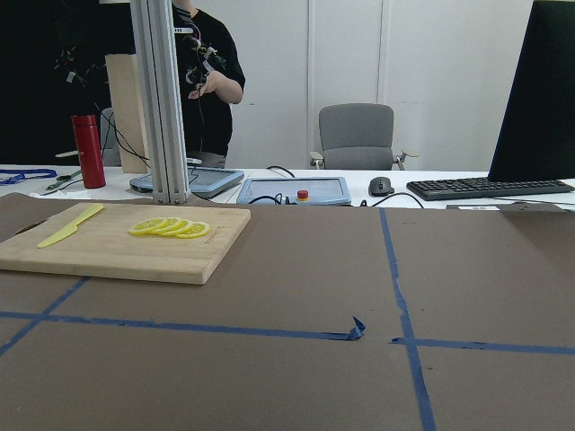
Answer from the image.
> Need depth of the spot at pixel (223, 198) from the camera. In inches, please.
46.1 inches
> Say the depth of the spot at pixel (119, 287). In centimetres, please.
51.4 centimetres
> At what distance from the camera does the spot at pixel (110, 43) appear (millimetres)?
1331 millimetres
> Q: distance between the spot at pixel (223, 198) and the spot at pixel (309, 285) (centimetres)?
70.3 centimetres
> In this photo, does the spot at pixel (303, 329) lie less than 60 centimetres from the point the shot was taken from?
yep
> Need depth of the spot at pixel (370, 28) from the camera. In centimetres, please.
240.4 centimetres
